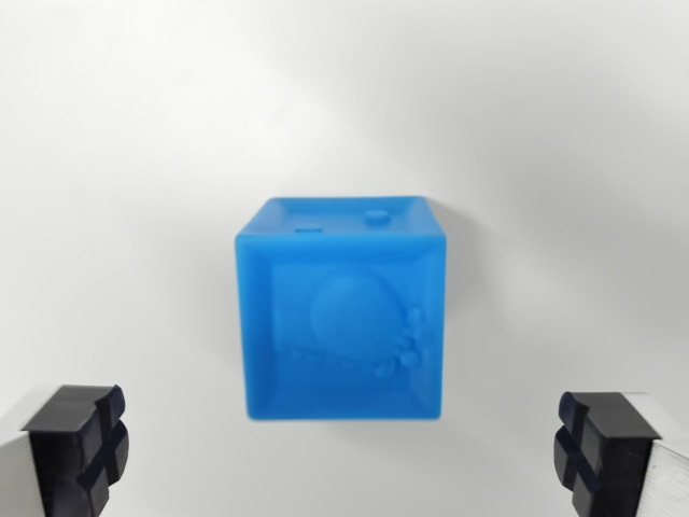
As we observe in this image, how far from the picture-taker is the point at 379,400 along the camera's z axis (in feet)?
0.500

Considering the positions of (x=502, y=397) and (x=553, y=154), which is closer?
(x=553, y=154)

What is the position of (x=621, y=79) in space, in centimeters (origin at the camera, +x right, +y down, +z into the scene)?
(8.6, -5.8, 17.7)

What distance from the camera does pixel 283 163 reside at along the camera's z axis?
18.5cm

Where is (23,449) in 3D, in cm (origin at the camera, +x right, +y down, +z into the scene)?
(-5.2, 3.0, 8.7)

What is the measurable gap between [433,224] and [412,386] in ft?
0.149

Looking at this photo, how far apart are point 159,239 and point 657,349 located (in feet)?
0.604

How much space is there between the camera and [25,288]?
0.198 m

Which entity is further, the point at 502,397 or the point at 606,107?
the point at 502,397

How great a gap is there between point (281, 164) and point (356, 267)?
60 millimetres

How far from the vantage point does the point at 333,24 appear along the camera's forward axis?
0.173 m

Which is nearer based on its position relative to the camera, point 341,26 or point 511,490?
point 341,26

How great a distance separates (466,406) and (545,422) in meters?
0.031

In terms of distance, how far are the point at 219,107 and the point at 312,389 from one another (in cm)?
9.7

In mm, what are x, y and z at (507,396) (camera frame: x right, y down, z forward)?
(58, 52, 207)

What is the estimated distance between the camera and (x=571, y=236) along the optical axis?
7.50 inches

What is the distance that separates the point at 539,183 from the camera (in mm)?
186

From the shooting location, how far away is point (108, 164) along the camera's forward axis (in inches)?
7.32

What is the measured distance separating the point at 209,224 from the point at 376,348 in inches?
3.12

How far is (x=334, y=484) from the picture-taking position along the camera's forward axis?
0.218 meters

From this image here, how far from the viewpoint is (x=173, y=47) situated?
0.577 feet
